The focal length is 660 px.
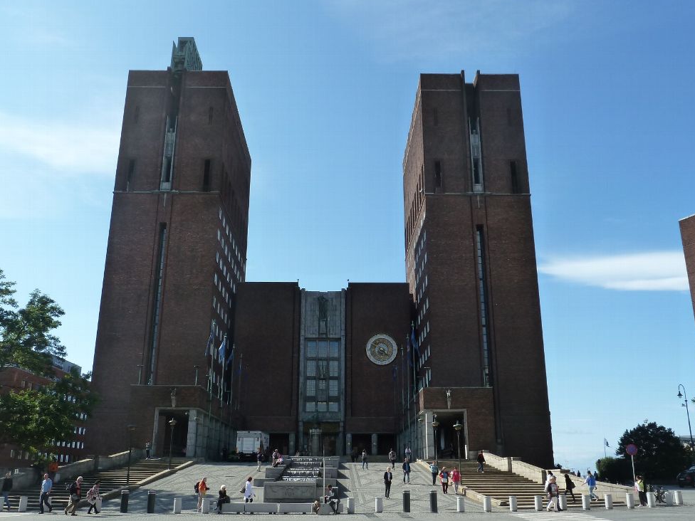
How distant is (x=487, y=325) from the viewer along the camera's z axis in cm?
6661

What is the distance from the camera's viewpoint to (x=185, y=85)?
2929 inches

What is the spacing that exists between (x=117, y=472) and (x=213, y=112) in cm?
4185

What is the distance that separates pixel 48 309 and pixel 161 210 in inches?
1084

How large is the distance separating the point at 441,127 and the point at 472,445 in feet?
112

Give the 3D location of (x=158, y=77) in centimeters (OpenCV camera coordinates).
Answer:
(-2125, -2061, 7438)

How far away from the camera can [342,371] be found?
261ft

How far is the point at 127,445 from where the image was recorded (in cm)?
6051

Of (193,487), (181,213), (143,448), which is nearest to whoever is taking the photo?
(193,487)

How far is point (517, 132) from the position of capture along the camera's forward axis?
72.4 meters

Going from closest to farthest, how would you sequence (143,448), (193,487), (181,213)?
1. (193,487)
2. (143,448)
3. (181,213)

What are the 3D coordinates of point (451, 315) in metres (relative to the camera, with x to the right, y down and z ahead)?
(10.32, 5.50, 65.97)

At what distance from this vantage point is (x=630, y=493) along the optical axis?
3279cm

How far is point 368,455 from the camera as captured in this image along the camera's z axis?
73788 mm

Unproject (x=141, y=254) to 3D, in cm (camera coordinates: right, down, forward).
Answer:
(-2129, -62, 6829)

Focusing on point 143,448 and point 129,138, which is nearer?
point 143,448

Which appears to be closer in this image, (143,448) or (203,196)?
(143,448)

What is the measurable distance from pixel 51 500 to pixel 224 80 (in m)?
51.3

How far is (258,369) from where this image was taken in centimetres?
7843

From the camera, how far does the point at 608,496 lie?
31.9m

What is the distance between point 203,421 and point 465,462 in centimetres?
2364

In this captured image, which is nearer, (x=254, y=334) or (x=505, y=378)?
(x=505, y=378)

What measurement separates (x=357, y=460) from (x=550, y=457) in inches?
748
